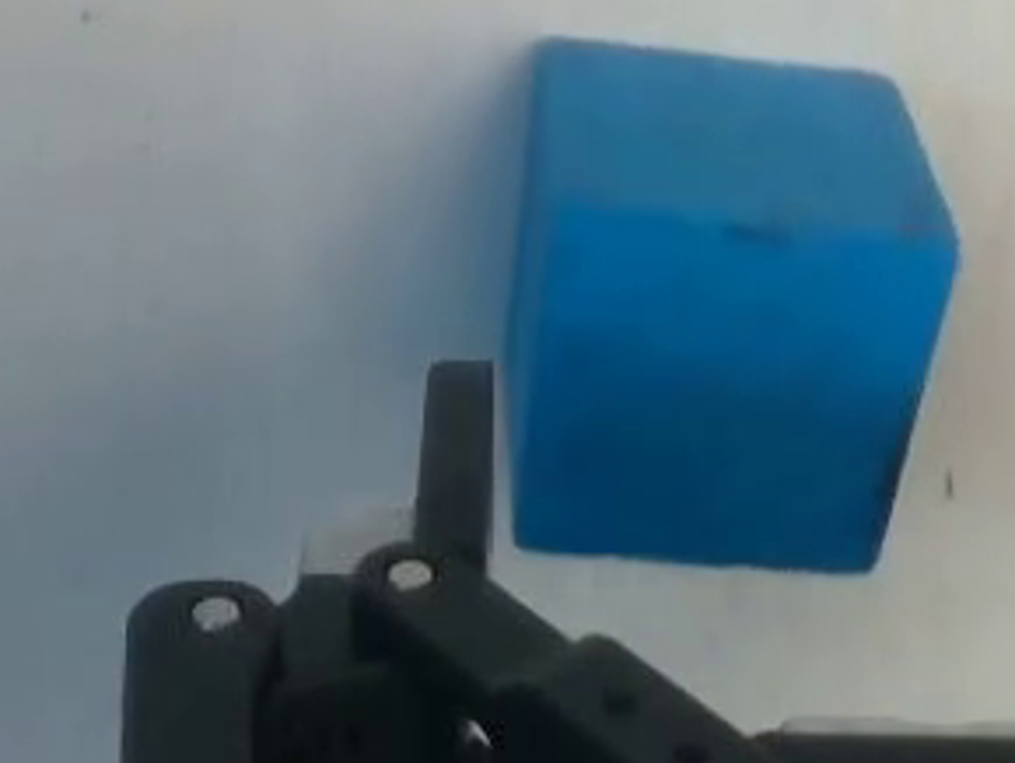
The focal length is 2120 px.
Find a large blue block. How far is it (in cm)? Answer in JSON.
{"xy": [719, 299], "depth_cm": 25.0}
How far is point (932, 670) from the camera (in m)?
0.36
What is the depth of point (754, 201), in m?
0.25
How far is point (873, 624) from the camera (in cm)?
35.1
